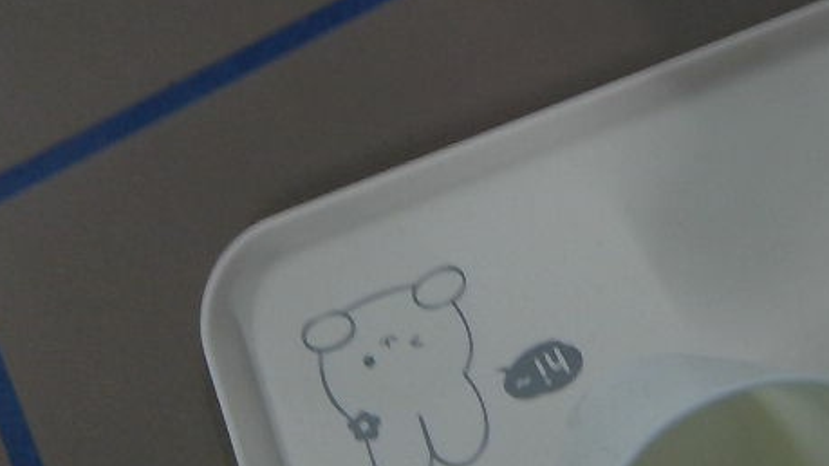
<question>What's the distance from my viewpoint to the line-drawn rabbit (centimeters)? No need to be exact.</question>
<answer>29 centimetres.</answer>
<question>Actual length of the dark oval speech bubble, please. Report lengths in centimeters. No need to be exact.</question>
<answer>3 centimetres.</answer>
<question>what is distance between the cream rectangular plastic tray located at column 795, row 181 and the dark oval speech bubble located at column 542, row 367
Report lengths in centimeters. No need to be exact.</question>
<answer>11 centimetres.</answer>
